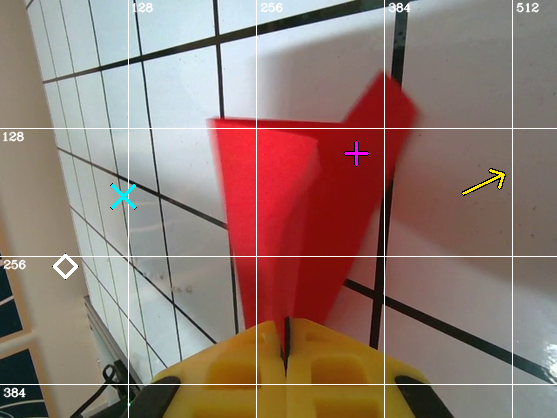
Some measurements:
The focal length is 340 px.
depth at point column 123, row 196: 0.344 metres.
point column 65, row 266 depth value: 0.660 metres.
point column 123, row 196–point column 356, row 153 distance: 0.292 metres.
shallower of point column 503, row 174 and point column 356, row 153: Point column 503, row 174.
